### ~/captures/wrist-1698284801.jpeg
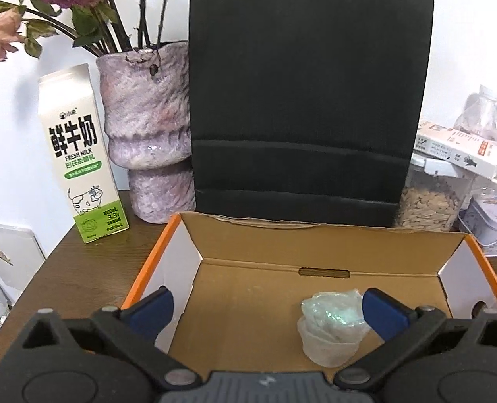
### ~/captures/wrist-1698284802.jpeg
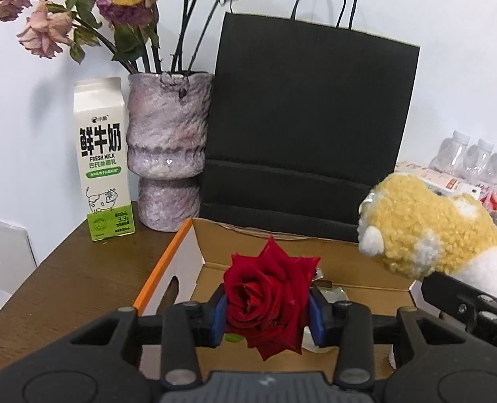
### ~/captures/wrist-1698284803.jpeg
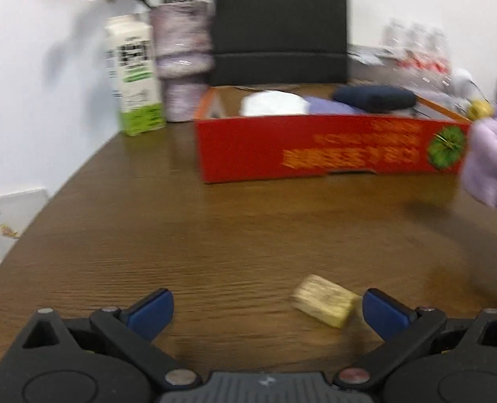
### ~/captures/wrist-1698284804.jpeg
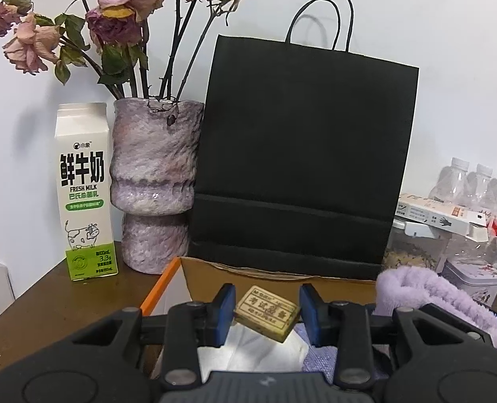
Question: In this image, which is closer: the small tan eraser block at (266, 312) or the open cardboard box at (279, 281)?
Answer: the small tan eraser block

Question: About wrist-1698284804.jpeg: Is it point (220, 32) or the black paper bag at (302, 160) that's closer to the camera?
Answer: the black paper bag at (302, 160)

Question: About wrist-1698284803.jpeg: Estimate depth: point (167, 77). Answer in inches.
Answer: 20.1 inches

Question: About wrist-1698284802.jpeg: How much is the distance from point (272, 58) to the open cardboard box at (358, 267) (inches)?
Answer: 11.3 inches

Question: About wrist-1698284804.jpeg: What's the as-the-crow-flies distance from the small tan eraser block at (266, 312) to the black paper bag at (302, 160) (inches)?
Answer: 9.6 inches

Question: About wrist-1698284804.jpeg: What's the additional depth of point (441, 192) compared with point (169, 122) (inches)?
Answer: 3.9 inches

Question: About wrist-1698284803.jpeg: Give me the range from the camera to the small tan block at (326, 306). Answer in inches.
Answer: 6.0 inches

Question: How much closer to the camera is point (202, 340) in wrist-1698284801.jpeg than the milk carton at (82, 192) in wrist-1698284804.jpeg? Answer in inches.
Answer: 3.1 inches

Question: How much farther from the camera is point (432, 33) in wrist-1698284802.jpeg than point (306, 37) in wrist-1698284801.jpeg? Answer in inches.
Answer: 4.3 inches

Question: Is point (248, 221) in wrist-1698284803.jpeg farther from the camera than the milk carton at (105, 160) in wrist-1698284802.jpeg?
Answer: no

